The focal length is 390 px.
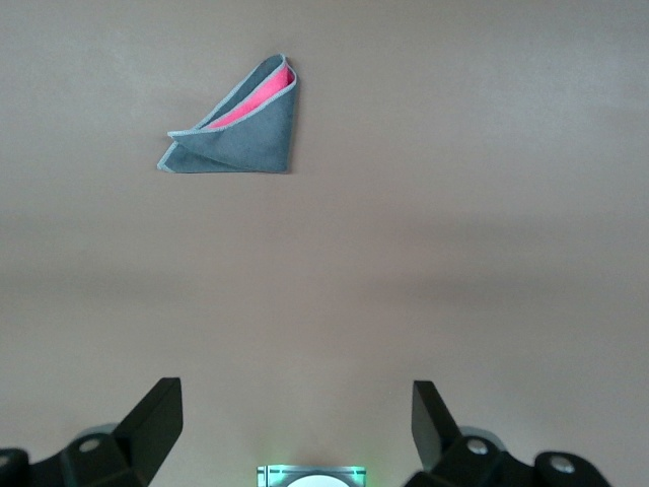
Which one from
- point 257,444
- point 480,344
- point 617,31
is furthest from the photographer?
point 257,444

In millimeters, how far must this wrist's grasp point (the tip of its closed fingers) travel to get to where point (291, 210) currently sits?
429

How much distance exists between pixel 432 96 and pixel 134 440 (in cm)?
53.5

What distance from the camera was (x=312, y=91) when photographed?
53.2cm

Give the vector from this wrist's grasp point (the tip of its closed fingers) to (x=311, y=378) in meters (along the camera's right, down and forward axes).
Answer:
(-0.015, 0.164, 0.493)

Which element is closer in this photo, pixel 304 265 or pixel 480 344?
pixel 304 265

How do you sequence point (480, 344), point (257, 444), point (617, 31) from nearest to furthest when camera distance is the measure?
point (617, 31), point (480, 344), point (257, 444)

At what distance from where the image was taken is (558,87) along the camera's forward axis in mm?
536

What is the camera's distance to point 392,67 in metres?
0.524

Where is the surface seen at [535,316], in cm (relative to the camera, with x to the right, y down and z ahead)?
(33.9, 11.5, 63.2)

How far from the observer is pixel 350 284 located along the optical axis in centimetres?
61.0

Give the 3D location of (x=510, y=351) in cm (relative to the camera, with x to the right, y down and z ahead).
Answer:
(30.6, 17.7, 65.0)

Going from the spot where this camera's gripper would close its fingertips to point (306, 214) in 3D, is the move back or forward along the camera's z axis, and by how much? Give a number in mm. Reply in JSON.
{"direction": "forward", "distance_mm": 415}

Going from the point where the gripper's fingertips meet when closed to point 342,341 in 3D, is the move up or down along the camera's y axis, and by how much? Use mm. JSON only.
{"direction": "down", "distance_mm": 97}

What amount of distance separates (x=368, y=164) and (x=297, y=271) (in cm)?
19.1

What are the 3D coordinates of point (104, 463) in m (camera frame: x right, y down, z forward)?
(-0.056, 0.055, 0.097)

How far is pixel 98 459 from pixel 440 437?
9.2 centimetres

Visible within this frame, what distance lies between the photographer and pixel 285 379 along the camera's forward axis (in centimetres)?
65.6

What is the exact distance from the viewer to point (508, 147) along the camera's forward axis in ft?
1.826

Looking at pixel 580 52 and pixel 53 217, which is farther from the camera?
pixel 53 217

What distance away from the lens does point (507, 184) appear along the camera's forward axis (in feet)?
1.876

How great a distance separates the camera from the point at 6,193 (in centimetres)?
55.9

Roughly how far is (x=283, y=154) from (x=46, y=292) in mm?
428

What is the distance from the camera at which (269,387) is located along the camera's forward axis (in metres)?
0.660

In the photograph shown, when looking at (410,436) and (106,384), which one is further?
(410,436)

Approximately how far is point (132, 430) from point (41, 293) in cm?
62.5

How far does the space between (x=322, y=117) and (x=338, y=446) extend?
0.561 m
